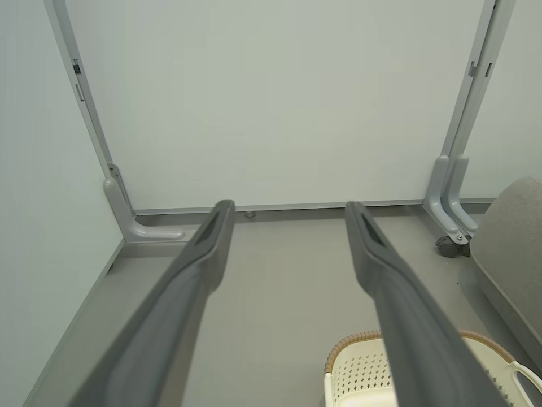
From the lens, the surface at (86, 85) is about 70.9 centimetres away.
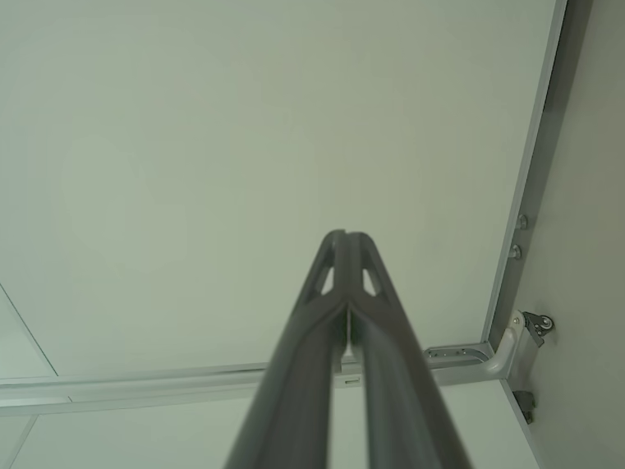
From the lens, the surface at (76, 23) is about 67.1 centimetres away.
